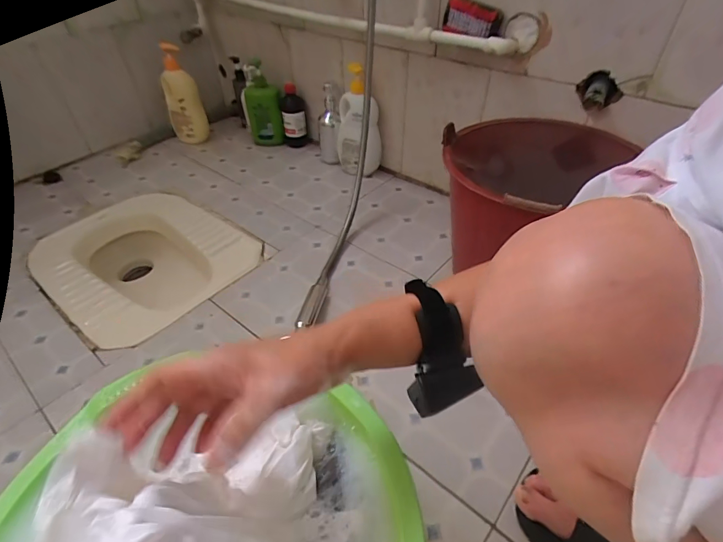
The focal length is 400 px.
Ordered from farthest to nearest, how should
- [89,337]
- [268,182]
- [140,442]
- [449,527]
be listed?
[268,182], [89,337], [449,527], [140,442]

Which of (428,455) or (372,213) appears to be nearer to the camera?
(428,455)

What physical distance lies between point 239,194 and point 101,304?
0.419 meters

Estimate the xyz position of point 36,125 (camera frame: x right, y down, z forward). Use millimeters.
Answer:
(-880, -393, 1087)

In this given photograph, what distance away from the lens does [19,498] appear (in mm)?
356

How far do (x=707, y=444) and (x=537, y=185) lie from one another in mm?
748

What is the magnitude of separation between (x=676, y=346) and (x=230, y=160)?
115.5 centimetres

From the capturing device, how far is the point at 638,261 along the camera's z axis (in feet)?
0.552

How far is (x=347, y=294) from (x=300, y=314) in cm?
9.9

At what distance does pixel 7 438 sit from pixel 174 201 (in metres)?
0.617

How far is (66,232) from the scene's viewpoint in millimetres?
943

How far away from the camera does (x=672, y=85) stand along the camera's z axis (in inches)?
25.10

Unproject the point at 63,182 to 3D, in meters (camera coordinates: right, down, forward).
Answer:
(-0.812, -0.241, 1.092)

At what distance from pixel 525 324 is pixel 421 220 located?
2.521 ft

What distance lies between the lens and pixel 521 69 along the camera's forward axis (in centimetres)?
75.3

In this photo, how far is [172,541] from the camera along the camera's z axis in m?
0.245

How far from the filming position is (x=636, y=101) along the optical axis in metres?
0.666

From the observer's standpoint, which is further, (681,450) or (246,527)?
(246,527)

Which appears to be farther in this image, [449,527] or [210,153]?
[210,153]

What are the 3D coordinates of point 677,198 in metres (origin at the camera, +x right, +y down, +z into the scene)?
(0.175, -0.040, 0.222)

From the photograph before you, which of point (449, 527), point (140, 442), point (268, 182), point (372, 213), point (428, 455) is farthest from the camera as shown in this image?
point (268, 182)

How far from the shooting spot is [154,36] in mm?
1216

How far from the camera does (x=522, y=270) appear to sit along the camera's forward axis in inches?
7.87
